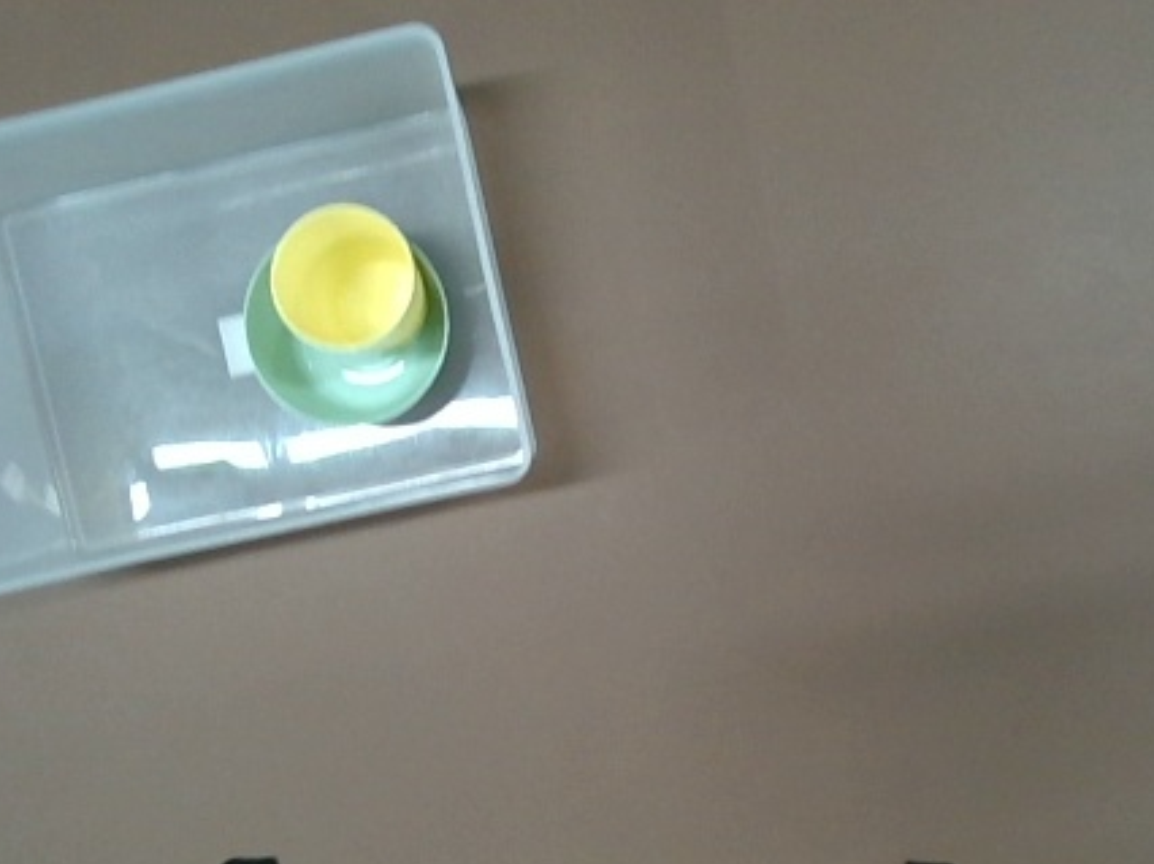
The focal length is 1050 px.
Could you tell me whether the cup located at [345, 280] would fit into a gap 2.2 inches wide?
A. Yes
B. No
B. No

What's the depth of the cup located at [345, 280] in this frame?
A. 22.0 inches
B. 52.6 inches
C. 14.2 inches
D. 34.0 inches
A. 22.0 inches

